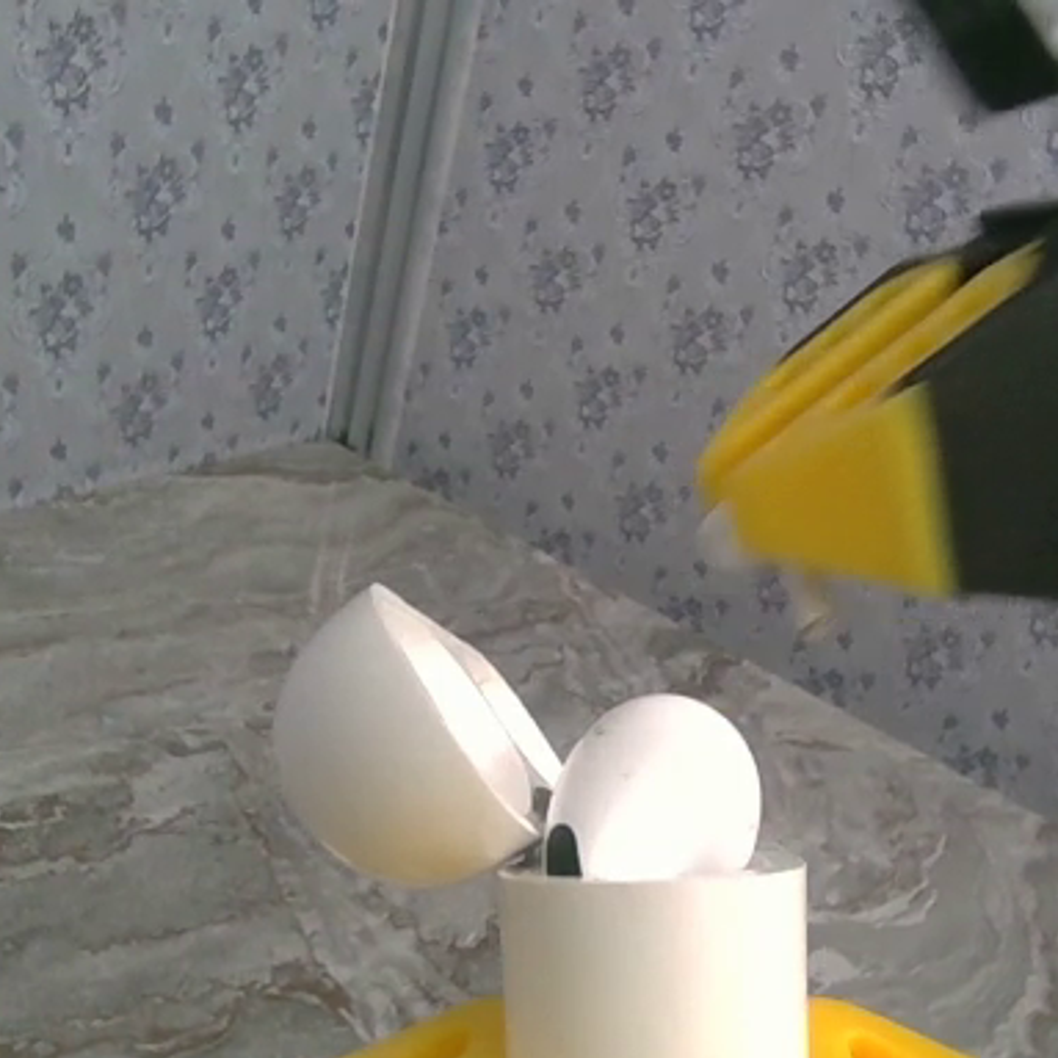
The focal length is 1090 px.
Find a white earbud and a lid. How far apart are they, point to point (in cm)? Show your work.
White earbud: pixel (661, 785), depth ≈ 7.4 cm
Lid: pixel (415, 761), depth ≈ 7.0 cm
Gap in the image plane ≈ 1.6 cm
Depth gap = 7.4 − 7.0 = 0.4 cm
Distance = √(gap in the image plane² + depth gap²) = √(1.6² + 0.4²) = 1.6 cm
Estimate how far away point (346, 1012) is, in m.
0.390
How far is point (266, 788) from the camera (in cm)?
47.5
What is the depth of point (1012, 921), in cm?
55.7
